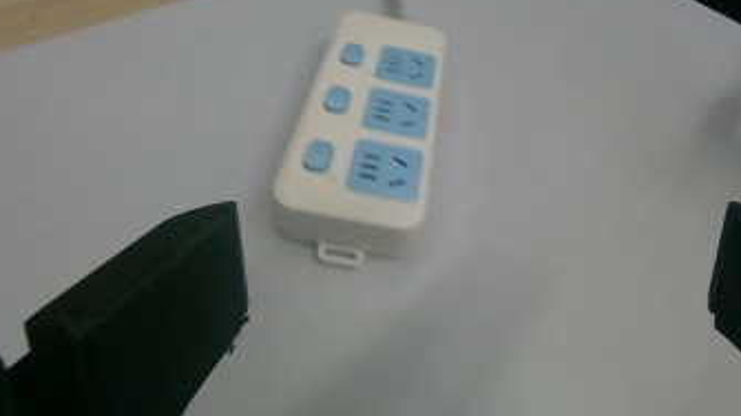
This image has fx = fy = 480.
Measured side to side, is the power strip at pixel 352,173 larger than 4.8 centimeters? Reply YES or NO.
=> YES
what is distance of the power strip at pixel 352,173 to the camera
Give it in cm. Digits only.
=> 23.2
